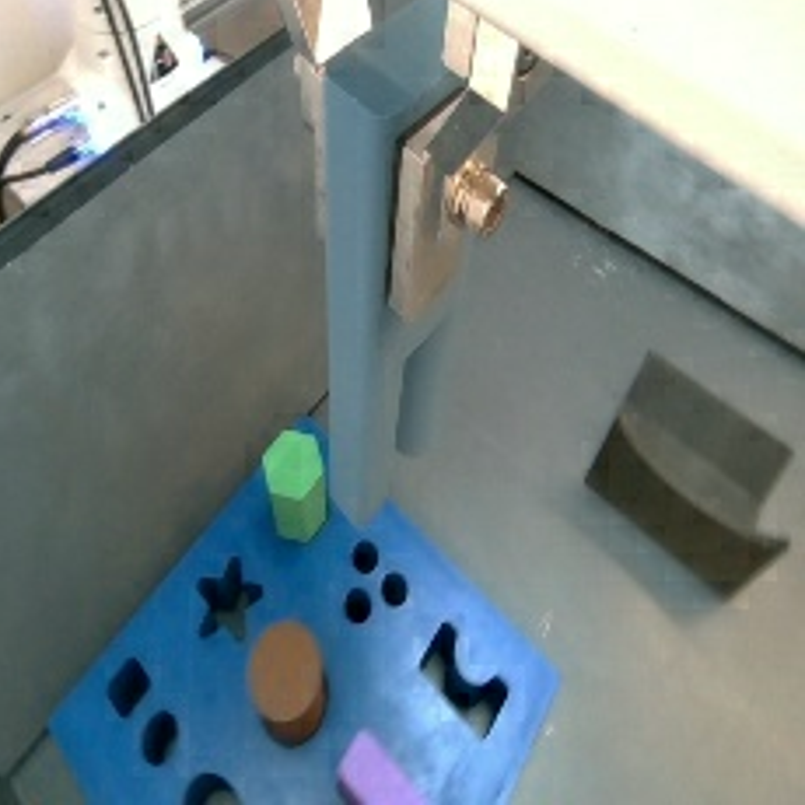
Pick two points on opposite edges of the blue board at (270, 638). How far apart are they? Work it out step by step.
Physical size ≈ 26.5 cm
Endpoints: (117, 638), (523, 638)
Apparent size = 523 - 117 = 406 px
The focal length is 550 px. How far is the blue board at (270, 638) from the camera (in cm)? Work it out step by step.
Depth = focal length × physical size / apparent size = 550 × 26.5 / 406 = 35.9 cm
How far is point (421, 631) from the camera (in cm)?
35.7
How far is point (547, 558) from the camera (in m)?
0.43
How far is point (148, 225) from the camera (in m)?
0.41
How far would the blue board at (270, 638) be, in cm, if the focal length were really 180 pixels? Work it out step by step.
Depth = focal length × physical size / apparent size = 180 × 26.5 / 406 = 11.7 cm
